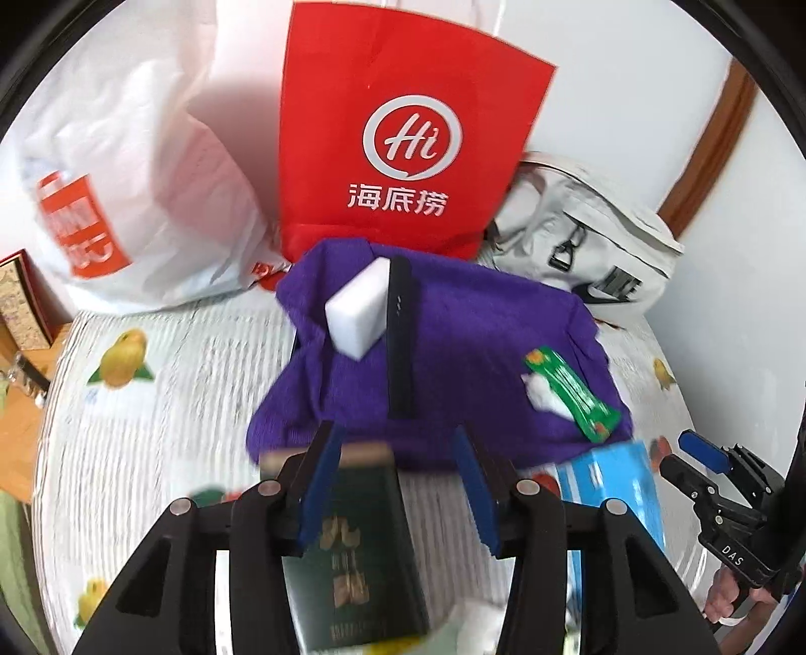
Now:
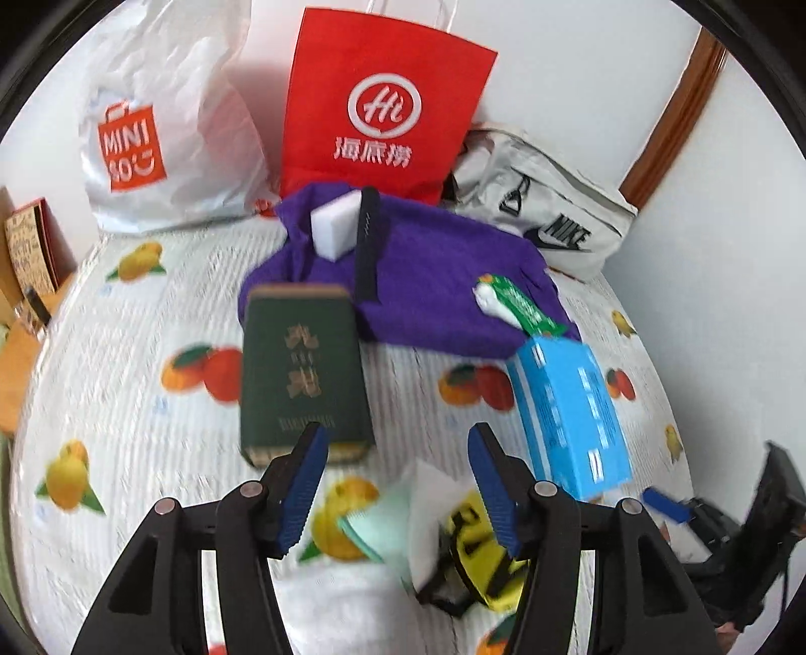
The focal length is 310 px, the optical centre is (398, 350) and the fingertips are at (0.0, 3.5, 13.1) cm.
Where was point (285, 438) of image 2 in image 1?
[335, 644]
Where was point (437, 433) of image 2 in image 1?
[484, 566]
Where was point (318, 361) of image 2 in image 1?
[362, 560]
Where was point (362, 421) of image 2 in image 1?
[412, 615]
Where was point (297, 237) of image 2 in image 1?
[311, 336]
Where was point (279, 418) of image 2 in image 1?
[330, 627]
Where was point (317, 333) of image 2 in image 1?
[357, 525]
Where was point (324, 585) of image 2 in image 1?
out of view
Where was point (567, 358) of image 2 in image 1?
[623, 470]
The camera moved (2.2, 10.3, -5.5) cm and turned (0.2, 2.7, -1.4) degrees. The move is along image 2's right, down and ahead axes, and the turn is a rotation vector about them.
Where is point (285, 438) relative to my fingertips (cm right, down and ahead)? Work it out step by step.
In image 1: (335, 644)
Lens distortion: too large to triangulate
Depth ≈ 15.7 cm
Right of the camera ≈ -6.2 cm
Down from the camera ≈ 4.8 cm
Offset = (right, down, depth) - fingertips = (-6.2, 4.8, 15.7) - (0.0, 3.5, 13.1) = (-6.2, 1.3, 2.6) cm
If I closed now, would that point be between the fingertips? no
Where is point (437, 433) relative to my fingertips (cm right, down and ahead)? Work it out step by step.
In image 1: (484, 566)
Lens distortion: too large to triangulate
Depth ≈ 25.3 cm
Right of the camera ≈ 3.3 cm
Down from the camera ≈ 7.0 cm
Offset = (right, down, depth) - fingertips = (3.3, 7.0, 25.3) - (0.0, 3.5, 13.1) = (3.3, 3.5, 12.2) cm
If I closed now, would that point be between the fingertips? no
